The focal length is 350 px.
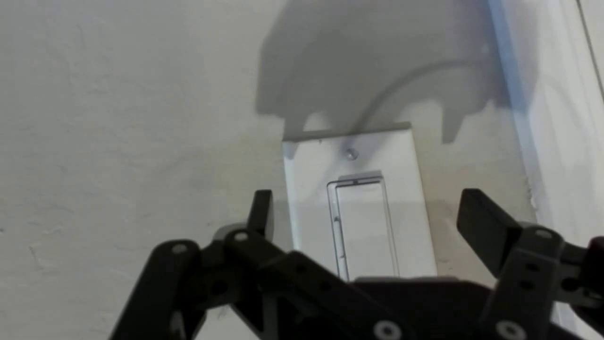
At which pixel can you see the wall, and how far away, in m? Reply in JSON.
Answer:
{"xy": [141, 165], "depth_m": 0.203}

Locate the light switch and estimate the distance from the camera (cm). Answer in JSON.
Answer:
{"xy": [362, 208], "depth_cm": 19.7}

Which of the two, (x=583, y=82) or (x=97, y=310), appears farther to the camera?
(x=583, y=82)

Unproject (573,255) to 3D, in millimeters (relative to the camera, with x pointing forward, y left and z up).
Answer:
(114, -88, -28)

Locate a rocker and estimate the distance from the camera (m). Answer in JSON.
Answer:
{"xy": [368, 229], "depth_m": 0.195}

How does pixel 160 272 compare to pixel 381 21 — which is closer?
pixel 160 272

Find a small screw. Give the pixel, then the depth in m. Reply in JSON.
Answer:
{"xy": [351, 154], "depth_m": 0.203}

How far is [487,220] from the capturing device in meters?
0.138

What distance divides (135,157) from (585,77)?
28.2 centimetres

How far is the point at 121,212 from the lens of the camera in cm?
19.8

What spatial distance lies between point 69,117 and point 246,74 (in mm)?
108

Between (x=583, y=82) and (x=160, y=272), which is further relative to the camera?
(x=583, y=82)

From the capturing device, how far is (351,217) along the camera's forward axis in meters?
0.196

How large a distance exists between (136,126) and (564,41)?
270mm

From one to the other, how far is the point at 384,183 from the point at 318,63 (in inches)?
3.35

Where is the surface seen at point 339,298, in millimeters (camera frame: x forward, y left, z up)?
(80, -8, -30)

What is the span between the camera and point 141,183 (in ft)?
0.660

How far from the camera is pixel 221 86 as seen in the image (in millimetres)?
212

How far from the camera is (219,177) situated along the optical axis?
0.203 meters

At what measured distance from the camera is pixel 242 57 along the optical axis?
21.6 centimetres

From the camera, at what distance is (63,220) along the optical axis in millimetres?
196
